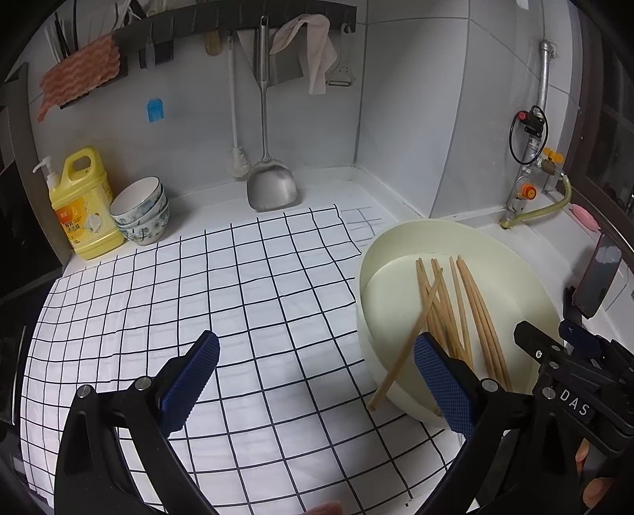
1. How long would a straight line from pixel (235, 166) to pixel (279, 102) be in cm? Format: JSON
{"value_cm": 15.9}
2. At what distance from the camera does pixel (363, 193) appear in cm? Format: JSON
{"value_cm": 52.8}
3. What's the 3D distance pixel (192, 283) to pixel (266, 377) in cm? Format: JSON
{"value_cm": 18.1}
